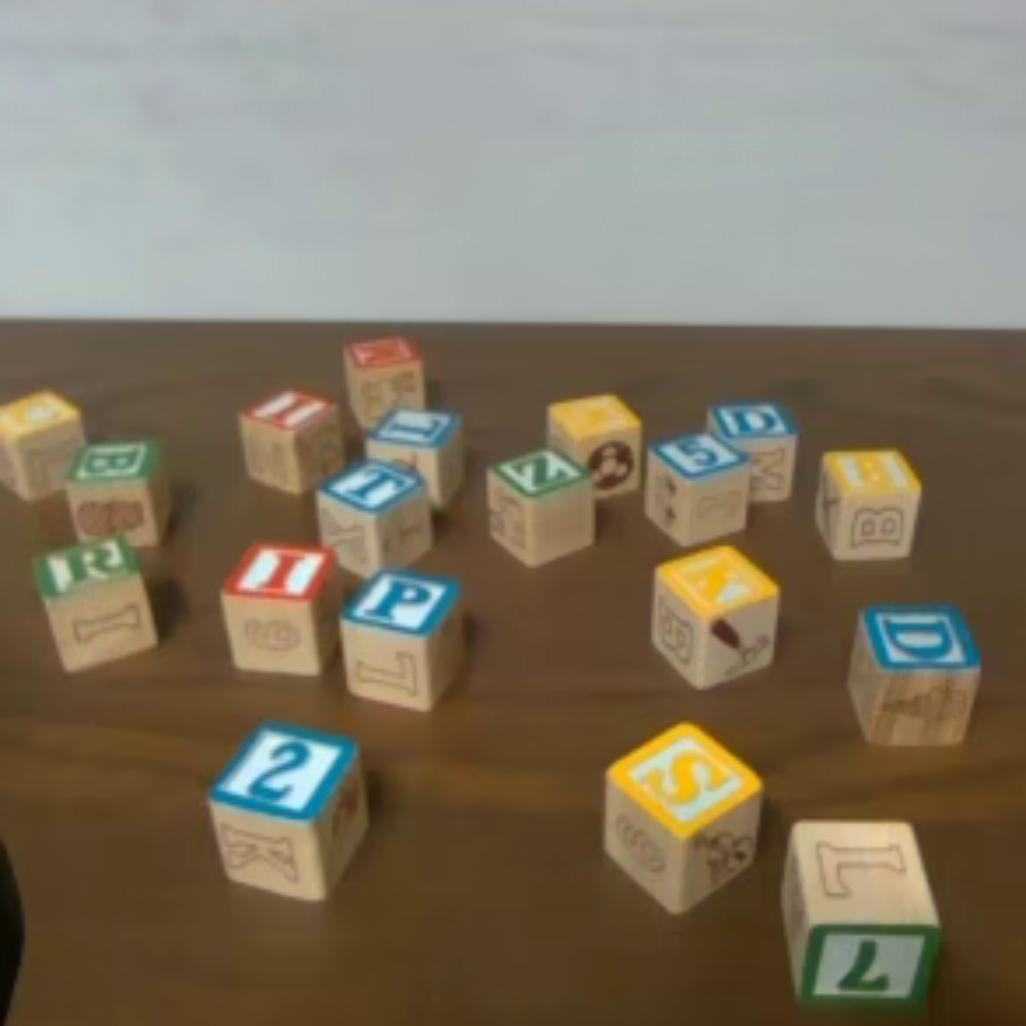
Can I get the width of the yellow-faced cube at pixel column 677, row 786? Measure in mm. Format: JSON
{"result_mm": 40}
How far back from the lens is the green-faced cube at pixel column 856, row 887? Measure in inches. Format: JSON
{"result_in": 10.2}
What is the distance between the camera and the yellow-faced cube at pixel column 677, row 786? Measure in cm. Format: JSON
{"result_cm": 28.2}
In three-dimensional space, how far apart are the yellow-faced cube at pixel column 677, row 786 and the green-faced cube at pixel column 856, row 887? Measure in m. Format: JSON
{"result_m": 0.048}
